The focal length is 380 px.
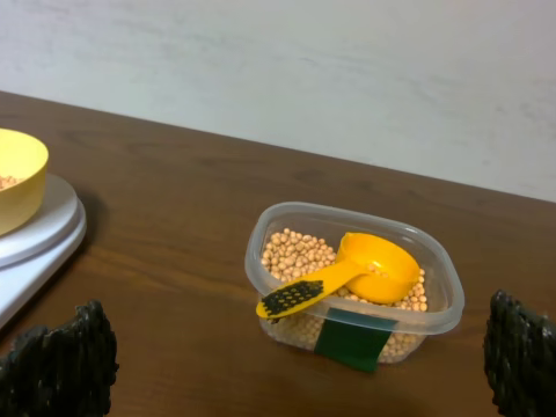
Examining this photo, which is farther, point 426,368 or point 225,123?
point 225,123

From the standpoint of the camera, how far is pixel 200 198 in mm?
444

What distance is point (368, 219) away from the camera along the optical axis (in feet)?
1.075

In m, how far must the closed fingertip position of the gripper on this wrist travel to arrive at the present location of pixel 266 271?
0.152

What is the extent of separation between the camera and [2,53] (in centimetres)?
57.9

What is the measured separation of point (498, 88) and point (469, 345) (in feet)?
1.371

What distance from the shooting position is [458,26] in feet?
1.681

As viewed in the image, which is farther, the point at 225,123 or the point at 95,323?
the point at 225,123

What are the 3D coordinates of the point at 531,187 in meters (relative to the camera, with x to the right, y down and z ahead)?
(0.439, -0.037, 0.630)

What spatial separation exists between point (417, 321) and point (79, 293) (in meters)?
0.255

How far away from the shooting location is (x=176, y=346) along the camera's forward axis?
27.5 cm

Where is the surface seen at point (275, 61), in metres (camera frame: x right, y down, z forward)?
(-0.004, -0.216, 0.553)

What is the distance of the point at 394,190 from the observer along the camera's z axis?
0.564 meters

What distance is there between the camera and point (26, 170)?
1.065 ft

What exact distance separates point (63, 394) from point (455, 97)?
613 millimetres

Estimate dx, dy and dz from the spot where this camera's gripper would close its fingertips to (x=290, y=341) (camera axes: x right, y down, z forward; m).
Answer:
(0.006, 0.066, 0.190)

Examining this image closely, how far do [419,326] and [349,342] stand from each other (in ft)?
0.179

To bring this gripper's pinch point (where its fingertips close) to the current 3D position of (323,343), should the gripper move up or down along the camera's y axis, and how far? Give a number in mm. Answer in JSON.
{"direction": "down", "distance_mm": 64}

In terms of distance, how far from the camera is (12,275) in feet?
0.914

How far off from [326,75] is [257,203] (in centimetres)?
23.8

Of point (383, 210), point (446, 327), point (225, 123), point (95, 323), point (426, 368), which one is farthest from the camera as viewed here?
point (225, 123)

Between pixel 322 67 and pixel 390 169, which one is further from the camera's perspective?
pixel 390 169

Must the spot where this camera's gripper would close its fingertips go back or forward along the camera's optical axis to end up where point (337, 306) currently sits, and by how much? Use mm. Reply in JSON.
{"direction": "forward", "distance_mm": 139}

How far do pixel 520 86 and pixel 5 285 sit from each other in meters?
0.667

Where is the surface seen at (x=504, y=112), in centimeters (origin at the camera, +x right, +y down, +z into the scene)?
(35.4, -14.9, 56.9)

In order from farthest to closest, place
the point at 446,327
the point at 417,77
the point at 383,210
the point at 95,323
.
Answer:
the point at 417,77 > the point at 383,210 > the point at 446,327 > the point at 95,323

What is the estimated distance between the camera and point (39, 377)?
7.5 cm
